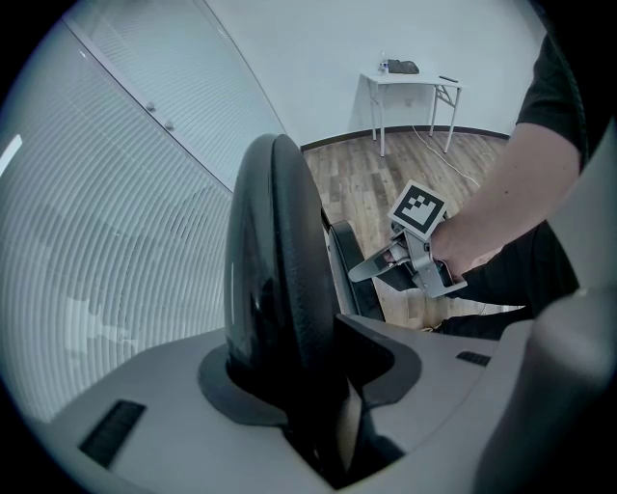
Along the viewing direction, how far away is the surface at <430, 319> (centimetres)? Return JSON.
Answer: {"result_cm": 70.8}
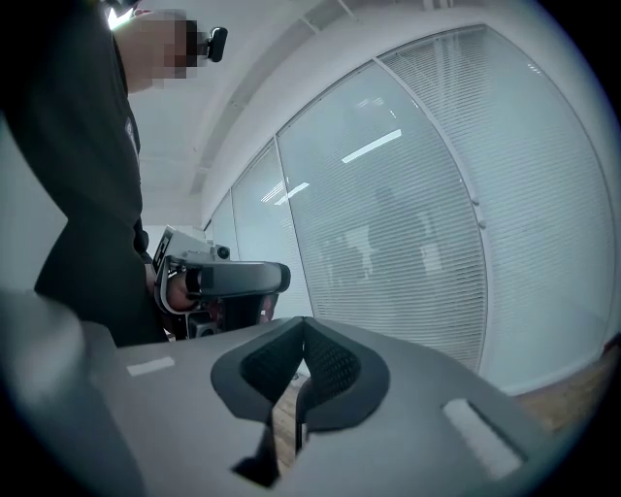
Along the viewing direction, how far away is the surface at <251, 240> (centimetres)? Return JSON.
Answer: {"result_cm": 163.4}
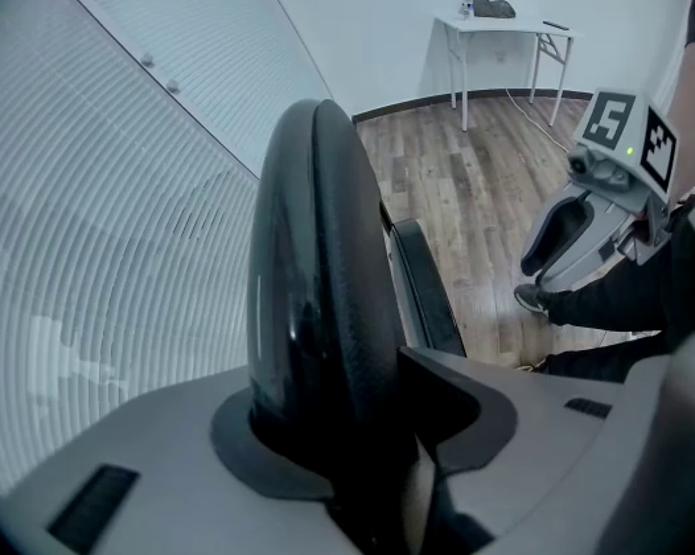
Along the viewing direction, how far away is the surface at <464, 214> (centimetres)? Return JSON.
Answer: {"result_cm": 104.7}
